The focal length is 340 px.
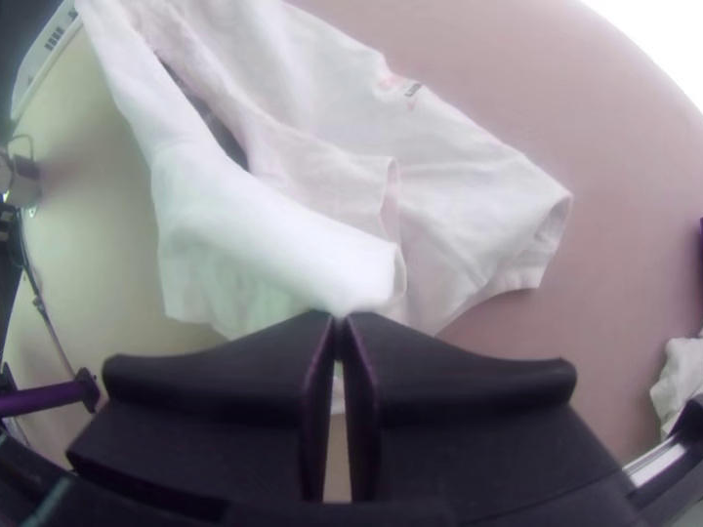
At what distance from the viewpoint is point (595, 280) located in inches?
8.41

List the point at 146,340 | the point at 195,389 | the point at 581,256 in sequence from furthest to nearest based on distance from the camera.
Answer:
1. the point at 146,340
2. the point at 581,256
3. the point at 195,389

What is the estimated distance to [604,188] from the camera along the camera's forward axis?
21.3 cm

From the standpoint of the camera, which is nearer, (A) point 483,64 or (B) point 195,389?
(B) point 195,389

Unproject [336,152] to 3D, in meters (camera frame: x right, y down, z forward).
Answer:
(-0.010, -0.075, 0.220)

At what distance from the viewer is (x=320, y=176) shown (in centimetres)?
21.8

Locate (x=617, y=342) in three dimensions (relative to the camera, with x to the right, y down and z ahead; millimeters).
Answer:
(218, 73, 206)

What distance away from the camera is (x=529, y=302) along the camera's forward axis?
0.737 ft

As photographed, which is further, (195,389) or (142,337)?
(142,337)

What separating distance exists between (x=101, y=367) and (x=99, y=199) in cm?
20.2

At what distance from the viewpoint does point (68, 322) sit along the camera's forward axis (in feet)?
1.047

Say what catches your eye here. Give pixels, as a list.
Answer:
- shirt (263,225)

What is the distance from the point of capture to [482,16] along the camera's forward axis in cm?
23.6

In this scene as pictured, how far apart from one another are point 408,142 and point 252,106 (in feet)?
0.403

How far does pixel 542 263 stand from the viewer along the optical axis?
0.719 ft

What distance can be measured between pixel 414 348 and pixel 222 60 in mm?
286

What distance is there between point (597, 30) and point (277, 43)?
0.326m

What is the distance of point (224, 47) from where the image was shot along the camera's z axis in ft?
0.774
